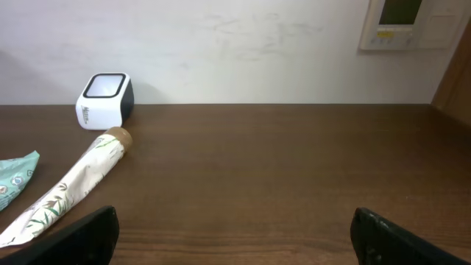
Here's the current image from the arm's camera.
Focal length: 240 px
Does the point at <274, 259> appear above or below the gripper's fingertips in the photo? below
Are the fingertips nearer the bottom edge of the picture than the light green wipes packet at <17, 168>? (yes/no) yes
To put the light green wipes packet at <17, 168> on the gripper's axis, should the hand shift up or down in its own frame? down
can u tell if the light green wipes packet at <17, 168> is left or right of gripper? left
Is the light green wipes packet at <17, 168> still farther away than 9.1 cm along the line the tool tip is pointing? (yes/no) yes
